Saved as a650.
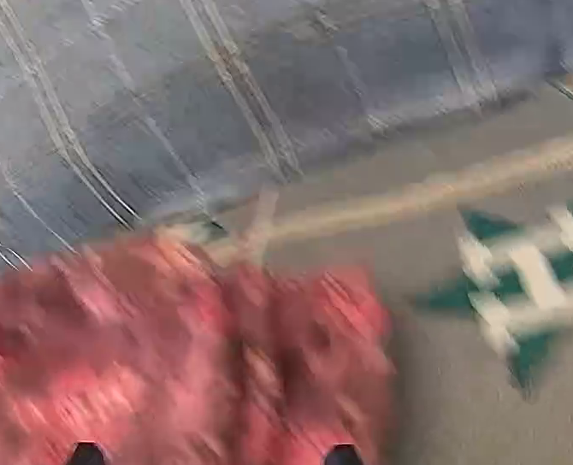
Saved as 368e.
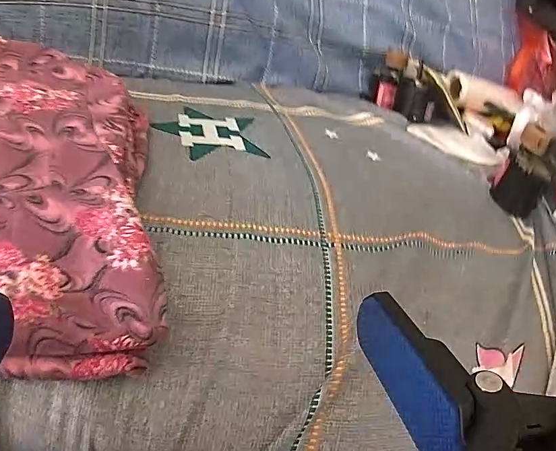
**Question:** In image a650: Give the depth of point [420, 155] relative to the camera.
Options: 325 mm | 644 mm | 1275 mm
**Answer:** 325 mm

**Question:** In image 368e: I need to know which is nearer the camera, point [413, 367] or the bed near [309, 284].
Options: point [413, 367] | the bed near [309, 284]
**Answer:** point [413, 367]

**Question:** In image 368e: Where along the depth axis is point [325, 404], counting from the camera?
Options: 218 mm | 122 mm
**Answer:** 218 mm

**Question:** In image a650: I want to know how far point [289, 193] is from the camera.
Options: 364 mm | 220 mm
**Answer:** 364 mm

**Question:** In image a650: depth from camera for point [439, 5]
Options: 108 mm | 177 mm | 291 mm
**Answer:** 291 mm

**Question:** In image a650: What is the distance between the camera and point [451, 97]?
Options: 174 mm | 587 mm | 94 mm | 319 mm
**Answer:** 319 mm

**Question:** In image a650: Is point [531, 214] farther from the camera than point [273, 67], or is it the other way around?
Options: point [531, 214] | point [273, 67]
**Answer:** point [273, 67]

